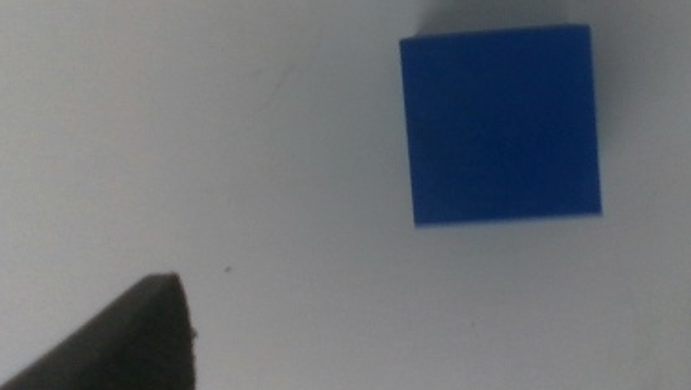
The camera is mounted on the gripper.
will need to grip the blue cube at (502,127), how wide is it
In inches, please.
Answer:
1.8 in
